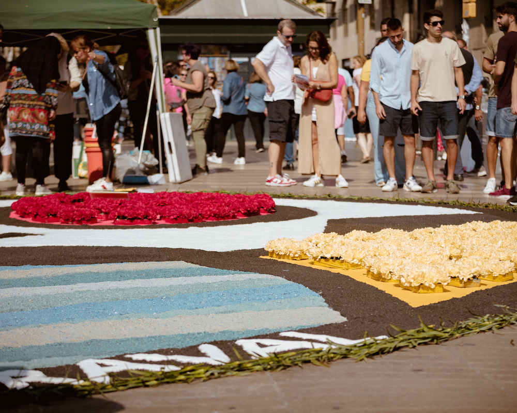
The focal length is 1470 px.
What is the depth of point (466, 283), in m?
8.99
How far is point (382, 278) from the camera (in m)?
9.38
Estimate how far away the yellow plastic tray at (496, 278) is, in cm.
927.3
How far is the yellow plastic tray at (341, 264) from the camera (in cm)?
1027.3
